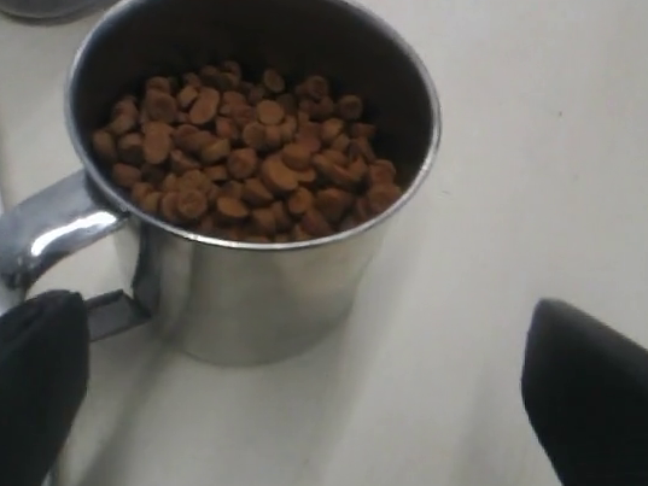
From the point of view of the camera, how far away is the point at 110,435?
163mm

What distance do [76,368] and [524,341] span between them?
0.073 meters

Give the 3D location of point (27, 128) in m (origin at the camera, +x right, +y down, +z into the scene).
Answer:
(-0.106, -0.041, 0.209)

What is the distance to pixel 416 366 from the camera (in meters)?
0.187

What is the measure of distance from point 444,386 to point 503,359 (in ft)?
0.257

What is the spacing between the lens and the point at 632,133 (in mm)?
253

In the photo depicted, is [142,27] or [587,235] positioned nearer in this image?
[142,27]

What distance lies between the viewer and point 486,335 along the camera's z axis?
0.117 metres

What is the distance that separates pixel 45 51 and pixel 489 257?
0.186m

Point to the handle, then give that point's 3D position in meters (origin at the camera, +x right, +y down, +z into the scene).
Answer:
(44,233), at (-0.054, -0.002, 0.115)

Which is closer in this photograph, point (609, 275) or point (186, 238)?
point (186, 238)

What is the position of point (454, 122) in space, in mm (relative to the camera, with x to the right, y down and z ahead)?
(53, -49, 241)

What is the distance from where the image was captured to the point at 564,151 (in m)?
0.242

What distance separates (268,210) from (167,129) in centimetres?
3.4

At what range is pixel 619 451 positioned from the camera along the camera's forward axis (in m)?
0.076

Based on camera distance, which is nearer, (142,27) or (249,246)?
(249,246)

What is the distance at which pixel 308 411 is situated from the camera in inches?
6.88

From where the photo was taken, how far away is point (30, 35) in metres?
0.231
